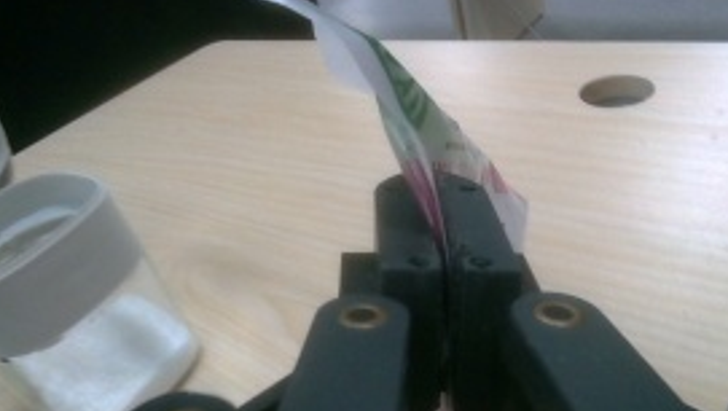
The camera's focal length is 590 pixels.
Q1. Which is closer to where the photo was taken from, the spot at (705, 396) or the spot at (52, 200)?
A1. The spot at (705, 396).

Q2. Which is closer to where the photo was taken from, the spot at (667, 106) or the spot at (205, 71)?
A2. The spot at (667, 106).

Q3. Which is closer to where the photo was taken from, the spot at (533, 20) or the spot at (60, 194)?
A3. The spot at (60, 194).

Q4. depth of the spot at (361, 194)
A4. Roughly 0.384 m.

